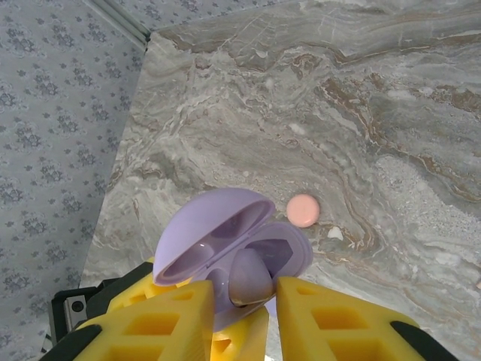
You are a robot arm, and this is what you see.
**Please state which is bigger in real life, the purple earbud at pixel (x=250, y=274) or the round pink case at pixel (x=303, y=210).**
The round pink case.

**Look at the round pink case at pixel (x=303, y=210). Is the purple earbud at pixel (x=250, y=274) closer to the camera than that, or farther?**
Closer.

